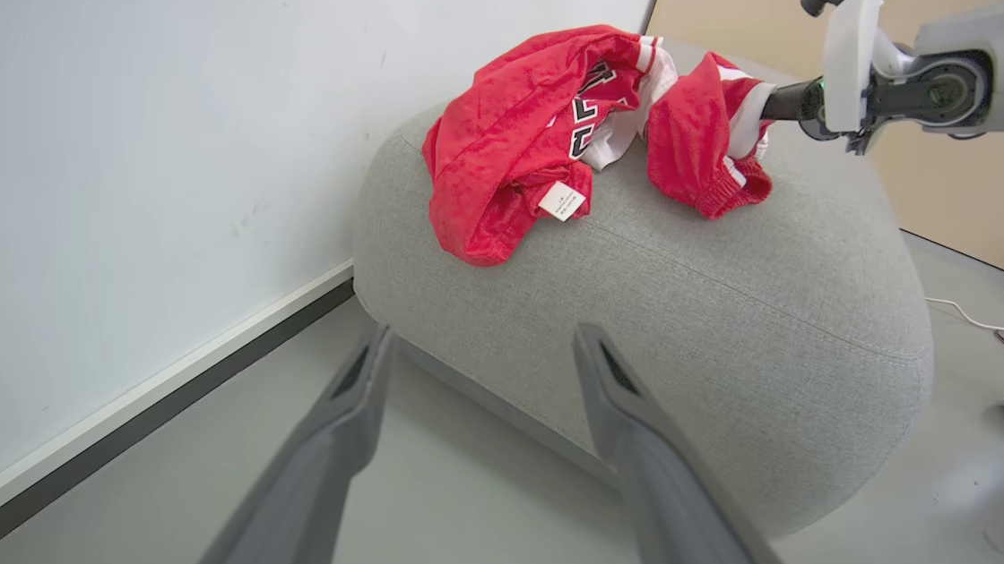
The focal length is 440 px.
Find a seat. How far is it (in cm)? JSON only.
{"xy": [705, 265], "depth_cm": 34.6}
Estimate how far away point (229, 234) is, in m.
0.48
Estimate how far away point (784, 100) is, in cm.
30.5
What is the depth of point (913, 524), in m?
0.55
